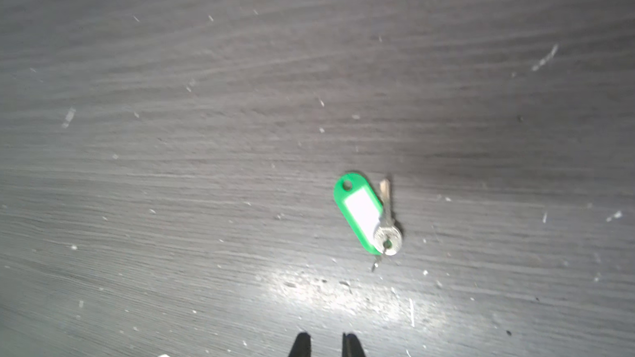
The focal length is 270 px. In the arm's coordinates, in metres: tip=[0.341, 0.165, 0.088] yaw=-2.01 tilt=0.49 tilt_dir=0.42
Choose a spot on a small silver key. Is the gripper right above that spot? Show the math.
Small silver key: pixel (387, 237)
Where the gripper would land: (372, 260)
Offset right in the picture ≈ 0.008 m
Offset up in the picture ≈ 0.015 m
Picture right, in the arm's axes = (cos(yaw), sin(yaw)) = (cos(-2.01), sin(-2.01)) = (-0.425, -0.905)
Picture up, in the arm's axes = (-sin(yaw), cos(yaw)) = (0.905, -0.425)
Move = offset right × picture right + offset up × picture up = 0.008 × (-0.425, -0.905) + 0.015 × (0.905, -0.425) = (0.010, -0.014) m
New position = tip + move = (0.341, 0.165) + (0.010, -0.014) = (0.351, 0.151) m
Distance to move = √(0.010² + (-0.014)²) = 0.017 m
Lined up (within 0.02 m)? 0.017 < 0.02, so yes
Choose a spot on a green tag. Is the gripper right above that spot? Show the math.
Green tag: pixel (359, 204)
Where the gripper would land: (372, 260)
Offset right in the picture ≈ -0.008 m
Offset up in the picture ≈ 0.032 m
Picture right, in the arm's axes = (cos(yaw), sin(yaw)) = (cos(-2.01), sin(-2.01)) = (-0.425, -0.905)
Picture up, in the arm's axes = (-sin(yaw), cos(yaw)) = (0.905, -0.425)
Move = offset right × picture right + offset up × picture up = -0.008 × (-0.425, -0.905) + 0.032 × (0.905, -0.425) = (0.032, -0.006) m
New position = tip + move = (0.341, 0.165) + (0.032, -0.006) = (0.373, 0.159) m
Distance to move = √(0.032² + (-0.006)²) = 0.033 m
Lined up (within 0.02 m)? 0.033 ≥ 0.02, so no
